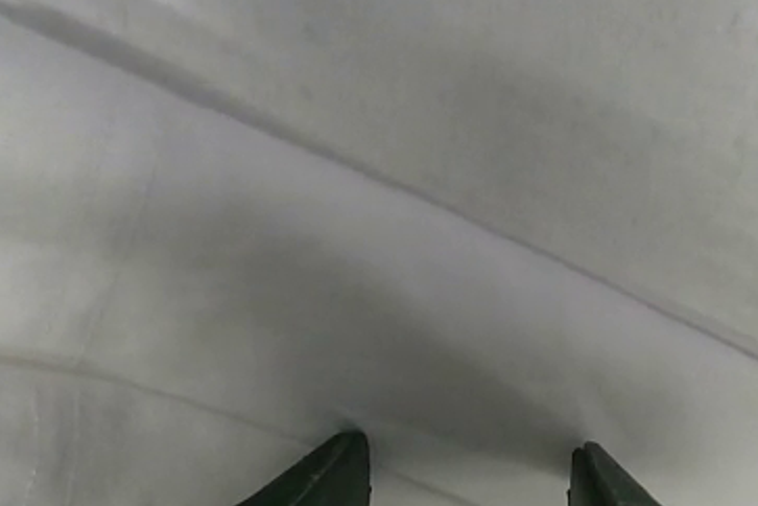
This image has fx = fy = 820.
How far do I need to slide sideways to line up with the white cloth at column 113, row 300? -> Left: 0.055 meters
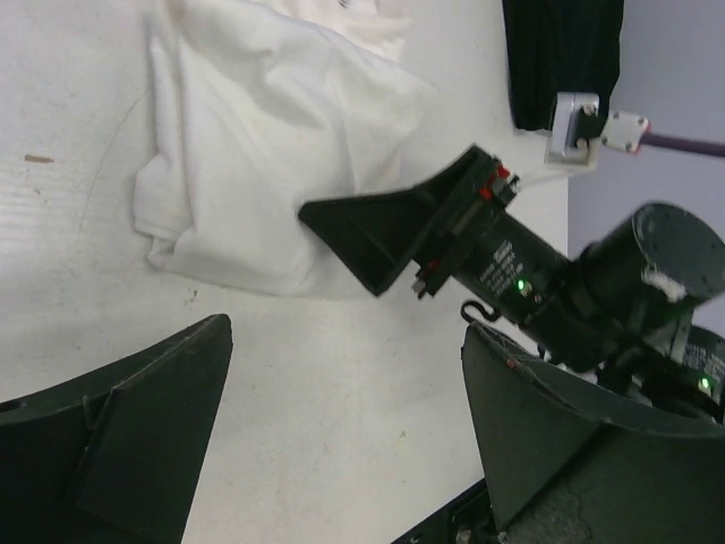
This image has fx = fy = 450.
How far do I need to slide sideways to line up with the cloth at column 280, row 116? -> Left: 0.054 meters
